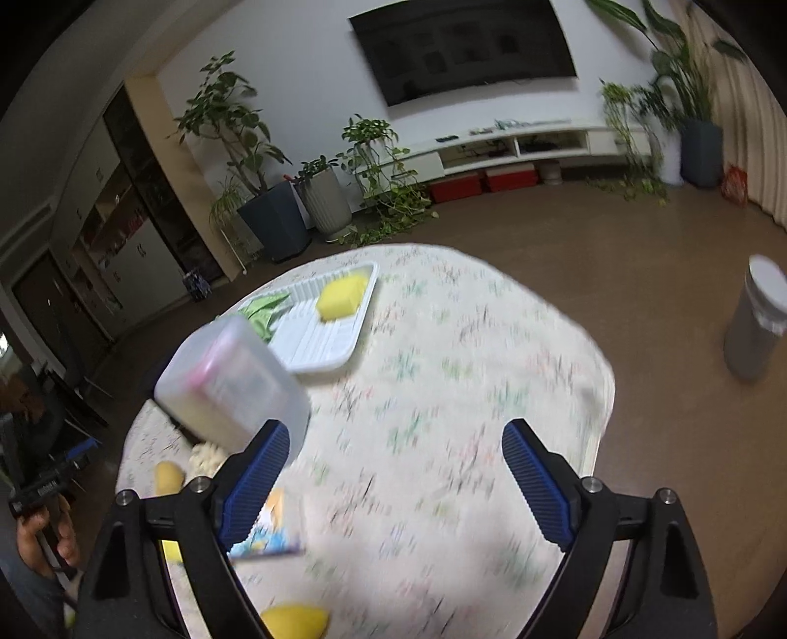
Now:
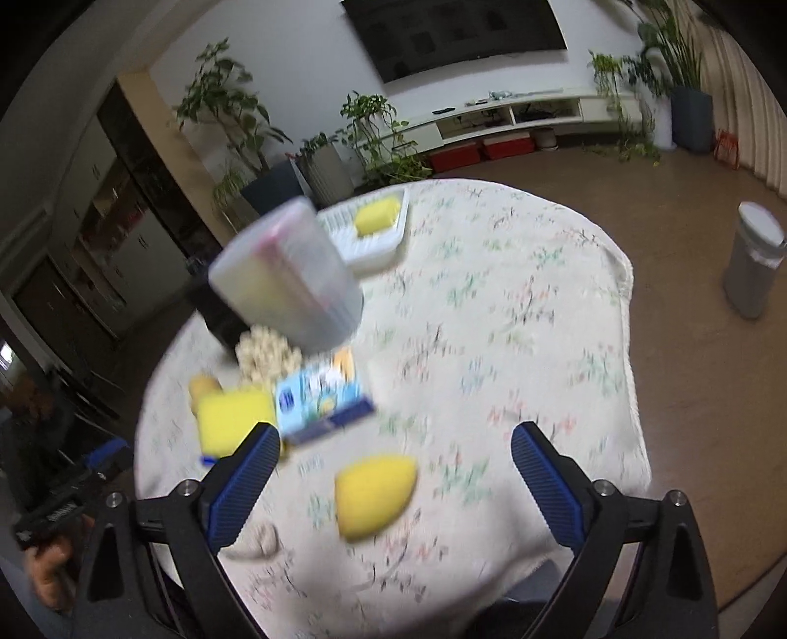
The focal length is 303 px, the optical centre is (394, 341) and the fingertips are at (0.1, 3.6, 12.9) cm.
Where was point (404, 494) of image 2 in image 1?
[315, 637]
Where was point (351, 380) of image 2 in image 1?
[279, 530]
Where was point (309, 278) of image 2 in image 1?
[242, 415]
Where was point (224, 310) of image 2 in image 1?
[174, 419]
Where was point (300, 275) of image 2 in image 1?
[232, 414]
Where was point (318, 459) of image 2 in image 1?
[256, 576]
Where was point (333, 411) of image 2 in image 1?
[262, 551]
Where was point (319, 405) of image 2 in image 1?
[251, 545]
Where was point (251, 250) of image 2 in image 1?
[185, 385]
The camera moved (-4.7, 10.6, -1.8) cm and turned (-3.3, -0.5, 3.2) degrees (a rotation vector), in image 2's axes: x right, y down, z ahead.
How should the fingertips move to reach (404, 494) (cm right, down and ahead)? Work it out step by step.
Match in image 1: (315, 637)
Lens distortion: too large to triangulate
Estimated depth ≈ 14.7 cm
Right of the camera ≈ 0.5 cm
Down from the camera ≈ 8.2 cm
From the fingertips = (right, down, depth) − fingertips = (0.5, 8.2, 14.7) − (0.1, 3.6, 12.9) = (0.4, 4.6, 1.8) cm
Between the fingers? no
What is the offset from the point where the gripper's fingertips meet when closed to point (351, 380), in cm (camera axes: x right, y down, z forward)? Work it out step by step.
Match in image 1: (279, 530)
Lens distortion: too large to triangulate
Estimated depth ≈ 20.8 cm
Right of the camera = (x − centre x) × depth ÷ focal length = (351 − 394) × 20.8 ÷ 303 = -3.0 cm
Down from the camera = (y − centre y) × depth ÷ focal length = (380 − 341) × 20.8 ÷ 303 = 2.7 cm
From the fingertips = (right, down, depth) − fingertips = (-3.0, 2.7, 20.8) − (0.1, 3.6, 12.9) = (-3.1, -0.9, 7.9) cm
Between the fingers? no
